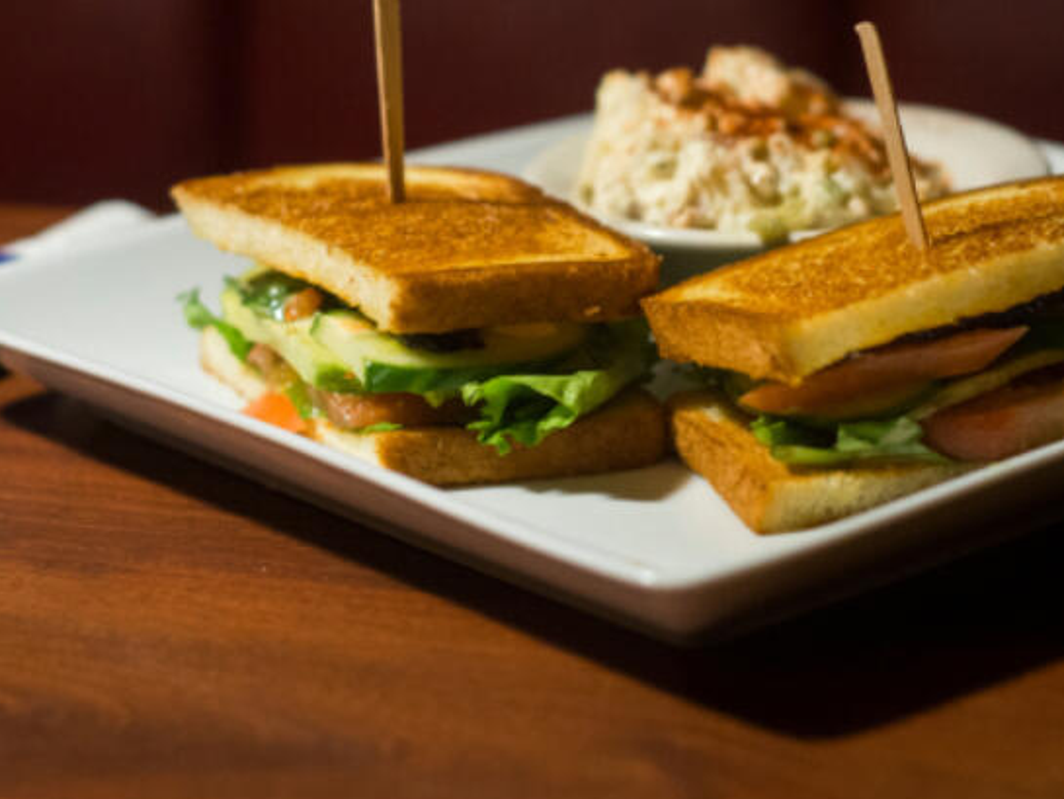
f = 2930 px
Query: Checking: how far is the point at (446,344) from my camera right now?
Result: The depth is 0.603 m.
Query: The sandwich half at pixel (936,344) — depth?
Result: 0.579 m or so.
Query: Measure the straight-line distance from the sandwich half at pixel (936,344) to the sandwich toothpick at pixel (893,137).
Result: 0.054 m
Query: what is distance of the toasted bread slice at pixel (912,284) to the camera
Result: It's about 0.576 m away.
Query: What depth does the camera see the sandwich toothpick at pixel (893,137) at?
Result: Close to 0.613 m.
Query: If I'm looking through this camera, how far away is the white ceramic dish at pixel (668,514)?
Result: Approximately 0.573 m.
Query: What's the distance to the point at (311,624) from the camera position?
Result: 0.542 m, roughly.
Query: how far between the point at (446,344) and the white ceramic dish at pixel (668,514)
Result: Roughly 0.062 m in a straight line.
